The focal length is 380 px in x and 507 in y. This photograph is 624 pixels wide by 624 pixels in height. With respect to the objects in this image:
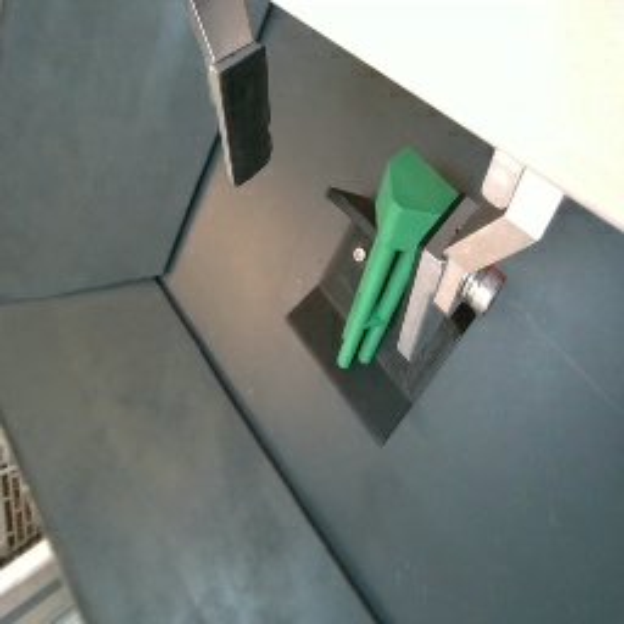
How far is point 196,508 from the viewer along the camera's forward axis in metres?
0.391

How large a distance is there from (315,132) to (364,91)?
0.174 feet

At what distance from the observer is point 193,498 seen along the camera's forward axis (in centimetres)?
39.4

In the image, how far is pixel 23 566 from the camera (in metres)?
0.405

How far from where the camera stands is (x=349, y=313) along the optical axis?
0.320 metres

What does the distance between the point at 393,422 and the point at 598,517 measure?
0.496ft

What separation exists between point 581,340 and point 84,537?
46.1 cm

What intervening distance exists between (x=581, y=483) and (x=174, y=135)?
0.436 m

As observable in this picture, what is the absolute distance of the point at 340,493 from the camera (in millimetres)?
380

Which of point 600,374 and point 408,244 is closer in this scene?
point 408,244

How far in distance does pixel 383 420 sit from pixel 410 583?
12.9cm

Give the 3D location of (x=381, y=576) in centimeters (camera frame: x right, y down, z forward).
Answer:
(7.4, 19.2, 36.5)

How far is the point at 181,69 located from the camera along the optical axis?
0.379m

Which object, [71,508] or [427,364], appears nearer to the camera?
[427,364]

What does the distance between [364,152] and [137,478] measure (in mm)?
337

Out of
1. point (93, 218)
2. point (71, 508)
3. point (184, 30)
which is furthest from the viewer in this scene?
point (93, 218)

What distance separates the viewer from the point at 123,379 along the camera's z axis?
0.437 m

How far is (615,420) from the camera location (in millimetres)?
263

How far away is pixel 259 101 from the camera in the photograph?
15.1 centimetres

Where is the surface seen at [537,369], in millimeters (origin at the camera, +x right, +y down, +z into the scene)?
(175, 32, 284)

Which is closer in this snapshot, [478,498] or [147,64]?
[478,498]

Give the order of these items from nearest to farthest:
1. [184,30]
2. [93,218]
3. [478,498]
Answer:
[478,498], [184,30], [93,218]

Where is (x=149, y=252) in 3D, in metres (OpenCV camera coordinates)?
(-0.188, -0.054, 0.460)
